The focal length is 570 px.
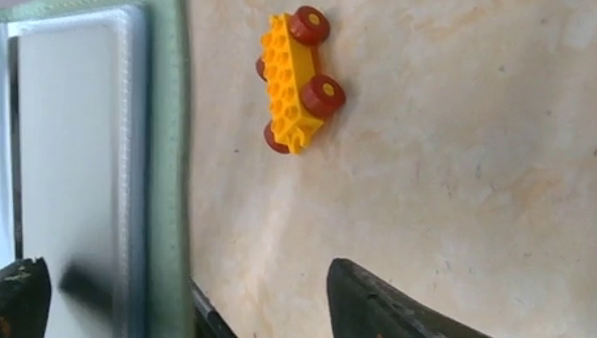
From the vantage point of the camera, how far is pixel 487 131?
0.940 ft

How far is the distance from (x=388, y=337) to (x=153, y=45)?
0.07m

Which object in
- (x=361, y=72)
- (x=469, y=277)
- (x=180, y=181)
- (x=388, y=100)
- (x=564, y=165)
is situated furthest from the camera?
(x=361, y=72)

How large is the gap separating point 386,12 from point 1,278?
1.004 ft

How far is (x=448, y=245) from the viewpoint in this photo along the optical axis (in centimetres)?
29.1

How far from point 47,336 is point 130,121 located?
0.08 meters

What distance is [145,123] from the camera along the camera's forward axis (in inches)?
4.64

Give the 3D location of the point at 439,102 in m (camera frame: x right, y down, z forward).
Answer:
(0.071, -0.034, 0.315)

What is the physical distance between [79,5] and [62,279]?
7.1 centimetres

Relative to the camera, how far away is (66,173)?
13.4 centimetres

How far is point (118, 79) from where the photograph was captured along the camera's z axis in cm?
11.6

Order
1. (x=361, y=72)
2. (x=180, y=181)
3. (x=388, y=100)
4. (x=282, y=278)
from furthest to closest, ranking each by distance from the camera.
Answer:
(x=282, y=278), (x=361, y=72), (x=388, y=100), (x=180, y=181)

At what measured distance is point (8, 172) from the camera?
15.3cm

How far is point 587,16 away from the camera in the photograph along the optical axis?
0.846 ft

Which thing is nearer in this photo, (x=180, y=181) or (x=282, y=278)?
(x=180, y=181)

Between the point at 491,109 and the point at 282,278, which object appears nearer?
the point at 491,109

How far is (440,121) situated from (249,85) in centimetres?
23.8

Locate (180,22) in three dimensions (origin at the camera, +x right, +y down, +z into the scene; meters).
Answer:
(-0.024, -0.029, 0.112)

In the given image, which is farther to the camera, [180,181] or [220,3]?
[220,3]

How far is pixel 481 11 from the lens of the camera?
306 mm

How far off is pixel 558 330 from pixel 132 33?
0.20 meters

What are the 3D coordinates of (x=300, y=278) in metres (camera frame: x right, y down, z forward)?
(0.000, 0.074, 0.387)

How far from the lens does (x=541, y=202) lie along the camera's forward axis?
256mm
